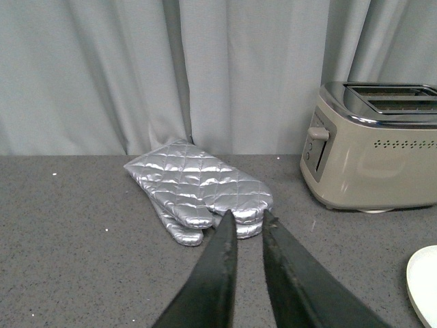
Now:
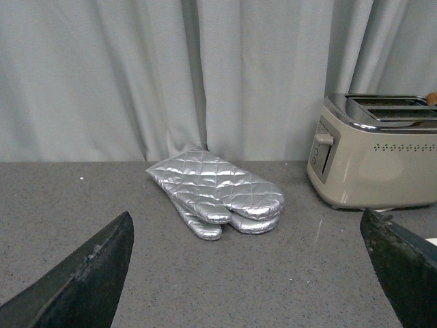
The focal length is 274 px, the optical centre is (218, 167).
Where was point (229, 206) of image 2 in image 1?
[211, 207]
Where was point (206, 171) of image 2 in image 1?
[189, 167]
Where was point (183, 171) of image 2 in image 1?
[164, 167]
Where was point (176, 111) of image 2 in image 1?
[157, 100]
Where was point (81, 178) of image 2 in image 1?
[54, 173]
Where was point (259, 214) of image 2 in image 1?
[244, 217]
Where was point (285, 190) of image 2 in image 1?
[275, 188]
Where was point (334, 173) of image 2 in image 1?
[329, 171]
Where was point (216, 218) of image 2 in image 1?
[196, 222]
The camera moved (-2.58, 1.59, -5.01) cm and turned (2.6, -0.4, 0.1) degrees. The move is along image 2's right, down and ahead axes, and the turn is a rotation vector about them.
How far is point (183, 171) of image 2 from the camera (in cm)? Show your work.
Same point in image 1: (164, 167)
Lens distortion: small
Without the rotation = (164, 167) rotated by (-2.6, 0.4, -0.1) degrees = (166, 180)
Shift in x = 166 − 183 = -17 px
Pixels from centre = 166 − 218 = -52 px
Depth = (focal length × move right − pixels from centre × move ahead) ÷ shift = (274 × (-2.58) − (-52) × (-5.01)) ÷ (-17) = (-706.92 − 260.52) ÷ (-17) = -967.44 ÷ (-17) = 56.9 cm
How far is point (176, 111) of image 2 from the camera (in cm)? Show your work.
Same point in image 1: (157, 100)
Lens distortion: small
Without the rotation = (157, 100) rotated by (-2.6, 0.4, -0.1) degrees = (159, 113)
Shift in x = 159 − 176 = -17 px
Pixels from centre = 159 − 218 = -59 px
Depth = (focal length × move right − pixels from centre × move ahead) ÷ shift = (274 × (-2.58) − (-59) × (-5.01)) ÷ (-17) = (-706.92 − 295.59) ÷ (-17) = -1002.51 ÷ (-17) = 59.0 cm
